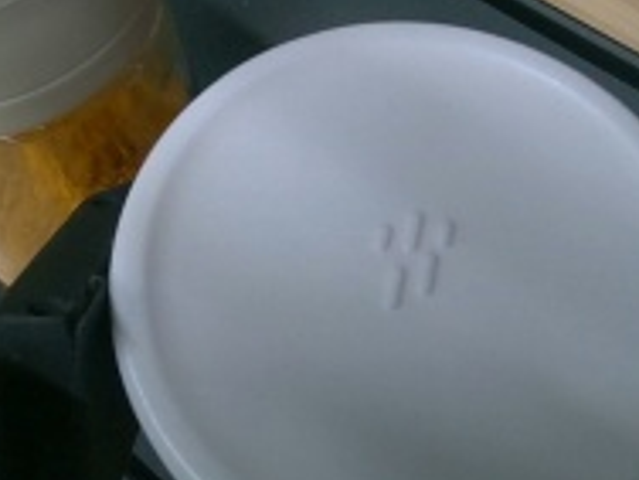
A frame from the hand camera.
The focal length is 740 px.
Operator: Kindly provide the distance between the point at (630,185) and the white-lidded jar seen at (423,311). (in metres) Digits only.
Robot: 0.022
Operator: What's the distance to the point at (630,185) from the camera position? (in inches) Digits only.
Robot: 2.5
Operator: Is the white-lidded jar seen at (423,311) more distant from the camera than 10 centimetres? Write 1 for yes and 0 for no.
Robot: 0
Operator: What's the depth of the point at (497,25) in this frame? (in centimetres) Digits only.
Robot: 24.8
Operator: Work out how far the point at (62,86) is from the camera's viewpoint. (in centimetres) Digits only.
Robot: 10.6
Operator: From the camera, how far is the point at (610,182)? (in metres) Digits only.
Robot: 0.065
